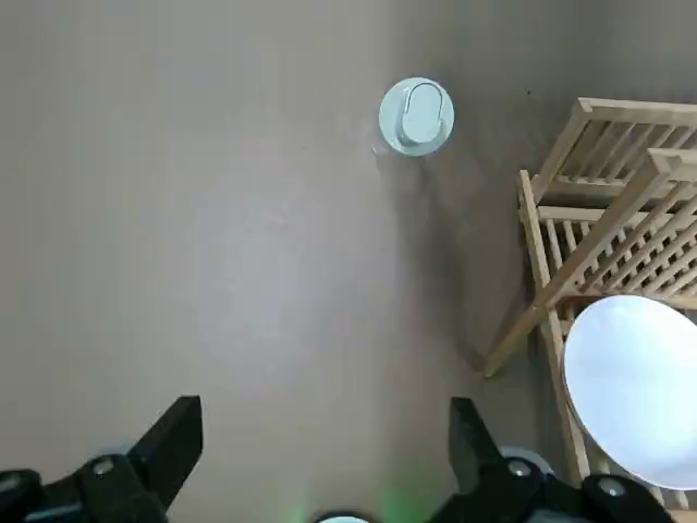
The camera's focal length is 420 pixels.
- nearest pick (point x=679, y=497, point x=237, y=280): point x=679, y=497
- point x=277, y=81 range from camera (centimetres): 53.2
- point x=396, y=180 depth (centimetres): 56.3
